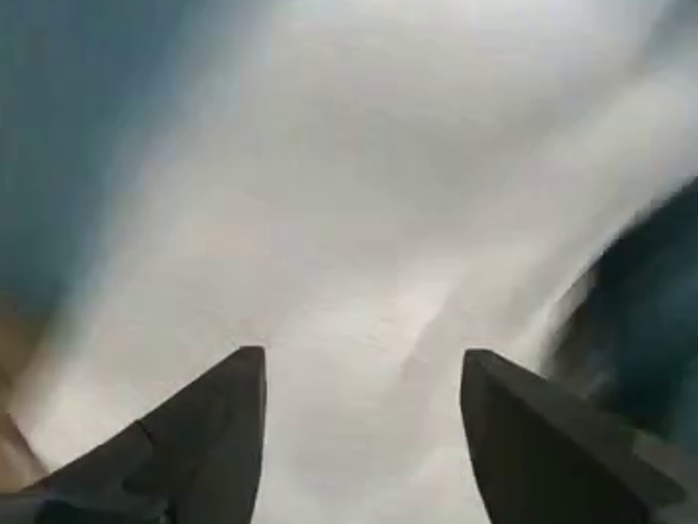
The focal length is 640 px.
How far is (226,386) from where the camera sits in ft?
0.28

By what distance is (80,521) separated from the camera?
41mm

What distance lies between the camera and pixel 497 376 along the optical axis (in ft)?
0.31

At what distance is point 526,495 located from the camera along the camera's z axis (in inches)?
3.24

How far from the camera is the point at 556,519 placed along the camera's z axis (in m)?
0.07

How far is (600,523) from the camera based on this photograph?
6.6 centimetres

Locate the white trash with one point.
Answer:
[350,311]

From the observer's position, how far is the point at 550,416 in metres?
0.08

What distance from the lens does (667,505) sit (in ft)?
0.20

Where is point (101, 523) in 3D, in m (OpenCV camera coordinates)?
(-0.018, 0.019, 0.045)
